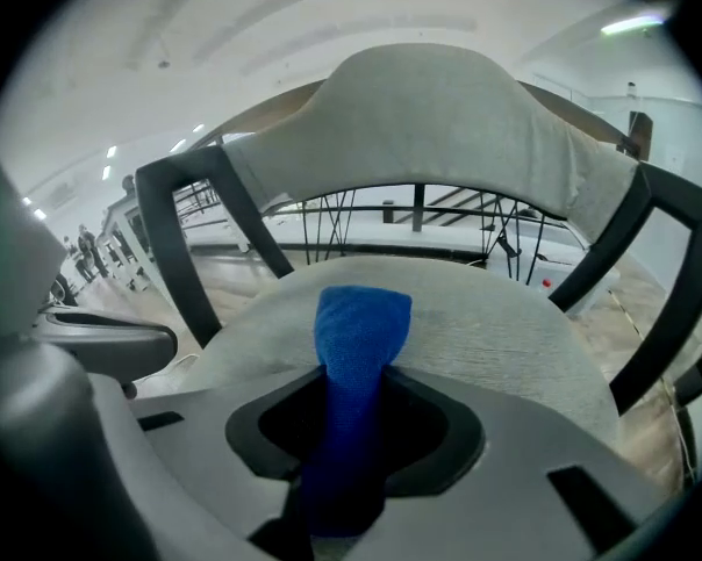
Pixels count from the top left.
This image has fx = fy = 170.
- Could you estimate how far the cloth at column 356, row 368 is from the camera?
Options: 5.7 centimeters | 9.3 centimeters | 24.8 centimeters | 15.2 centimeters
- 9.3 centimeters
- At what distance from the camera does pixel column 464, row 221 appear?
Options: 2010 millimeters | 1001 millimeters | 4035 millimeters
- 2010 millimeters
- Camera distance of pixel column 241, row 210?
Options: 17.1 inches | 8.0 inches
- 8.0 inches
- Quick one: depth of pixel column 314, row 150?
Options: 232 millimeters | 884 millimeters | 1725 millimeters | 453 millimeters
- 232 millimeters
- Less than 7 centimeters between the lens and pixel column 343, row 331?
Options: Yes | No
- No
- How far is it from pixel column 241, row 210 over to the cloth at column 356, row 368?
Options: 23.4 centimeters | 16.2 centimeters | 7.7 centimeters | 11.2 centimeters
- 23.4 centimeters
